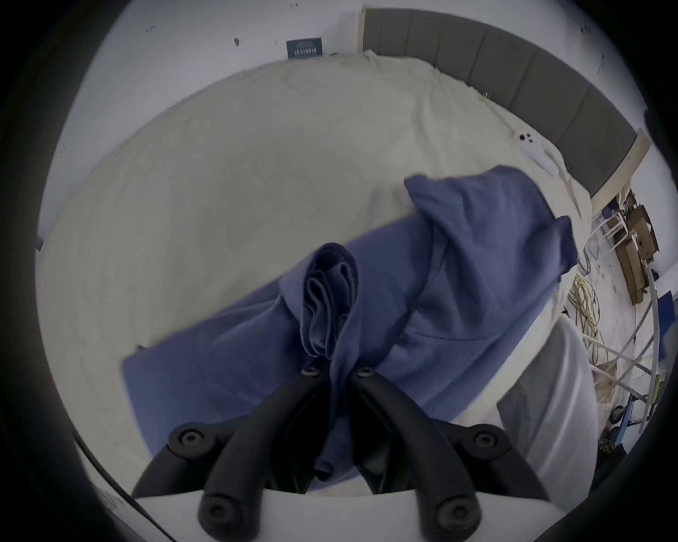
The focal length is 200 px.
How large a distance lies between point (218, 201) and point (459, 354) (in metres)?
0.239

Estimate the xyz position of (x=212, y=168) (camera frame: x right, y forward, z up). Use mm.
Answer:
(-132, 163, 108)

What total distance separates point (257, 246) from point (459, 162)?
219mm

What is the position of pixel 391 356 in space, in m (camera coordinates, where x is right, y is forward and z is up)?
(0.037, 0.132, -0.061)

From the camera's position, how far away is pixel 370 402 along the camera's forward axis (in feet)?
0.219

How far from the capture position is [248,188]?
15.1 centimetres

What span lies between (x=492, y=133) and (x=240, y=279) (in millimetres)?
405

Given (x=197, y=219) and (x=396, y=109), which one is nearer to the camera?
(x=197, y=219)

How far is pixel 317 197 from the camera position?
0.147 m

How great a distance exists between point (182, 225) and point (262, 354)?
0.129m

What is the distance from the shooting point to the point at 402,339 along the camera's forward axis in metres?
0.137

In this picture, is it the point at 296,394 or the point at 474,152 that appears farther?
the point at 474,152

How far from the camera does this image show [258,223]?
137mm

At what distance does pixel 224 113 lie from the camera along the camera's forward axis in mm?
222

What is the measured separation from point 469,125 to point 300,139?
0.852ft

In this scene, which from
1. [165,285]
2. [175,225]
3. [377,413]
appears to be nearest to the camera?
[377,413]

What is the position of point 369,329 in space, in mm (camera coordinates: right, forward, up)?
(20, 129, -39)

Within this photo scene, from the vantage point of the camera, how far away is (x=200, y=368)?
0.123 metres

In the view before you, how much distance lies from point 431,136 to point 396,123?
0.046 m

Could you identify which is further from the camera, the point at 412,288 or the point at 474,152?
the point at 474,152

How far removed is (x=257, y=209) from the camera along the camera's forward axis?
0.142 m

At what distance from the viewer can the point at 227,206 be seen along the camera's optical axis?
0.469 feet

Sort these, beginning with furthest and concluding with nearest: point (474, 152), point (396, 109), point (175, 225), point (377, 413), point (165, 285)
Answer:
point (396, 109)
point (474, 152)
point (175, 225)
point (165, 285)
point (377, 413)
